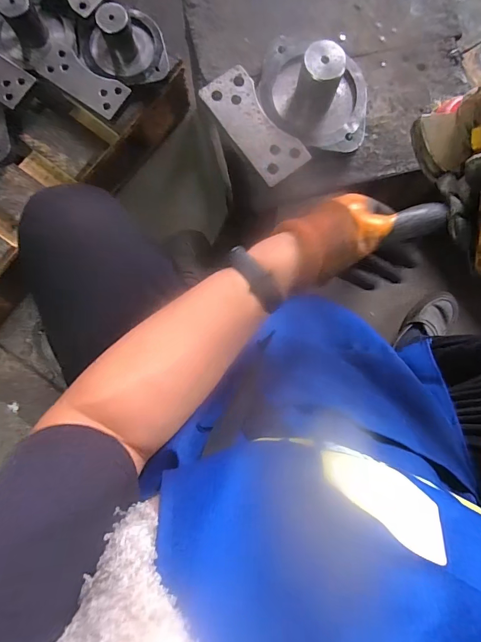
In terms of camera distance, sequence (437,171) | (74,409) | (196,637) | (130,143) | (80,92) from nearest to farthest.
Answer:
(196,637), (74,409), (437,171), (80,92), (130,143)

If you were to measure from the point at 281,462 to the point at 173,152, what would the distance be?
71.7 centimetres

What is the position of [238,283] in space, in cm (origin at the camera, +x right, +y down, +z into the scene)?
(-0.1, -2.9, 28.2)

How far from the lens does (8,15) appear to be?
23.05 inches

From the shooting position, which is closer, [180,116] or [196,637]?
[196,637]

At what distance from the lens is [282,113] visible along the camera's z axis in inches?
18.45

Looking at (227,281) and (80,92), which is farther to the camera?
(80,92)

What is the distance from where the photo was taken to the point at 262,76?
0.46 meters

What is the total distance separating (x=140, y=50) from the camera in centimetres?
64.8

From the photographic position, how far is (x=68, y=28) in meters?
0.64

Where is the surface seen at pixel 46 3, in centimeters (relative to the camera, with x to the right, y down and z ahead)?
(-33.2, -54.6, 63.8)

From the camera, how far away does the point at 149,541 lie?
15.9 cm

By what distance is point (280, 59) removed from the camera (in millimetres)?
458

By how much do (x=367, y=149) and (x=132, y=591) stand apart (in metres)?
0.52

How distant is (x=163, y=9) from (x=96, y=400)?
0.98 m

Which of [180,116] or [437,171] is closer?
[437,171]

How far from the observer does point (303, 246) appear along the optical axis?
11.29 inches

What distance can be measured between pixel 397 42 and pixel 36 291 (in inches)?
22.15

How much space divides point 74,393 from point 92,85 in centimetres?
56.5

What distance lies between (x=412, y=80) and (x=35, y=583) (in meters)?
0.64

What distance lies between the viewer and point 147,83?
24.93 inches

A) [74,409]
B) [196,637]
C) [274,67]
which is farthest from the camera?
[274,67]

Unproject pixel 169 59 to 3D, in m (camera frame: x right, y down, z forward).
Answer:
(-0.126, -0.467, 0.654)
